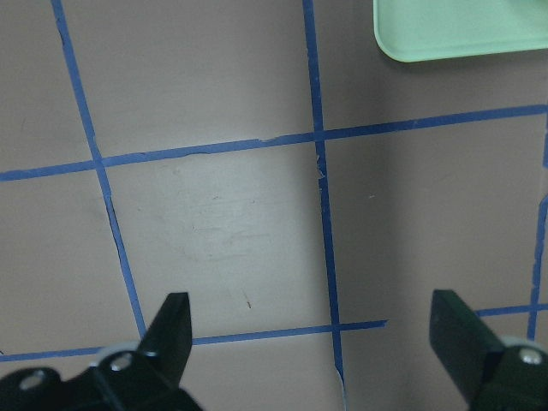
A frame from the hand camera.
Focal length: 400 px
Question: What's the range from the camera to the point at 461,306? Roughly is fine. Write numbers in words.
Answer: one hundred twenty-seven millimetres

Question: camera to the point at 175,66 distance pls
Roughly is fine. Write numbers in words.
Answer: three hundred ninety-five millimetres

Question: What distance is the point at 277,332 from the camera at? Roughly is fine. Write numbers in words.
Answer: four hundred eighty-nine millimetres

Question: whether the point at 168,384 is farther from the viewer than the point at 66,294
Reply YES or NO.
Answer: NO

